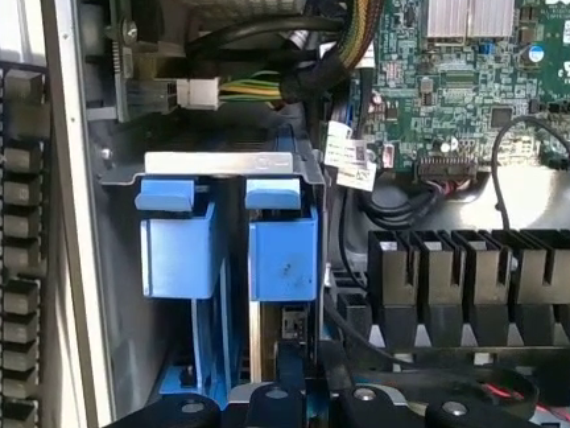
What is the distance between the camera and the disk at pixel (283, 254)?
16 cm
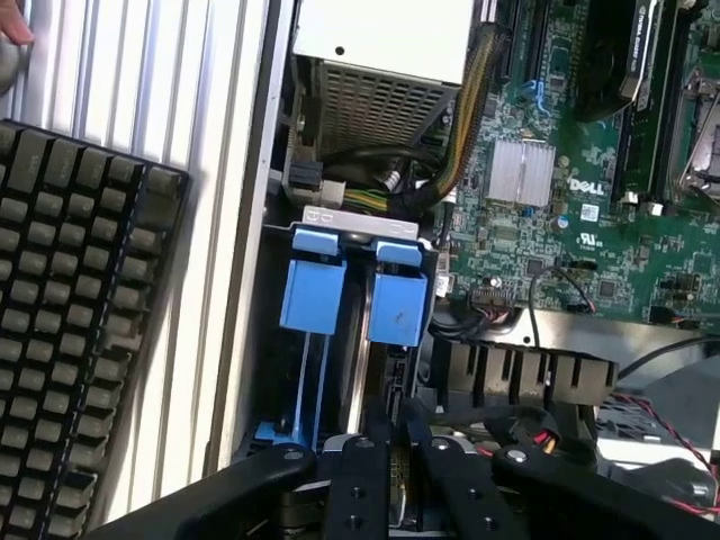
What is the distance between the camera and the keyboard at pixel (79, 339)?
28 cm
